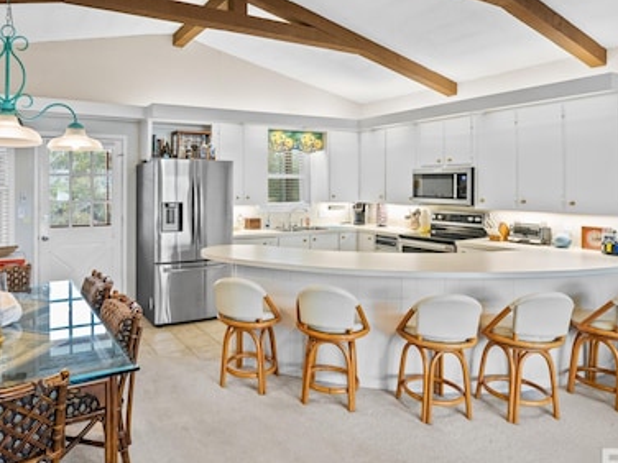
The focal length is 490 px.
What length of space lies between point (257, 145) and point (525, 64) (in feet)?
9.62

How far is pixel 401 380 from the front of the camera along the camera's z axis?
3587 millimetres

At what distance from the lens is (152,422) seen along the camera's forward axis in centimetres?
306

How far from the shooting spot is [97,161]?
5217 mm

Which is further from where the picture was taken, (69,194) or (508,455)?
(69,194)

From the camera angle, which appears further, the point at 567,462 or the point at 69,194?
the point at 69,194

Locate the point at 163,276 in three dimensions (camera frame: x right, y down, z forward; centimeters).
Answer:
(-154, 47, 505)

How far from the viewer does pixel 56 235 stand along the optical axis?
5.04 m

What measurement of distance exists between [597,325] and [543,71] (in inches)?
107

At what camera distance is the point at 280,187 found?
20.9 feet

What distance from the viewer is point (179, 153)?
532 cm

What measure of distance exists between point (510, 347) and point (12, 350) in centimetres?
288

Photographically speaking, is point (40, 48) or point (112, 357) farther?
point (40, 48)

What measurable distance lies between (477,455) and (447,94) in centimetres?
430

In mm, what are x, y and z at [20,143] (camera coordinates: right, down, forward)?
(-1507, -457, 2346)

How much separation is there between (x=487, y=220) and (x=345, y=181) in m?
1.86

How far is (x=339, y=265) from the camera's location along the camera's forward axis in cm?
351

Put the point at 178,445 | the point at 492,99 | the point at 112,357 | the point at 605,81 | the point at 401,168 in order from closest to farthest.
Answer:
the point at 112,357
the point at 178,445
the point at 605,81
the point at 492,99
the point at 401,168

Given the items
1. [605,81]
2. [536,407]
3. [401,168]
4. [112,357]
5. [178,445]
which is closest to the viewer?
[112,357]

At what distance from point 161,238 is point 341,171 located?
9.17 feet

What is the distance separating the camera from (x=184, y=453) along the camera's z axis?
9.01ft

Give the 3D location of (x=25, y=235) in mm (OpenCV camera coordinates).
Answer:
(-3002, 53, 4827)

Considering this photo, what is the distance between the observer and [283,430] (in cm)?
308
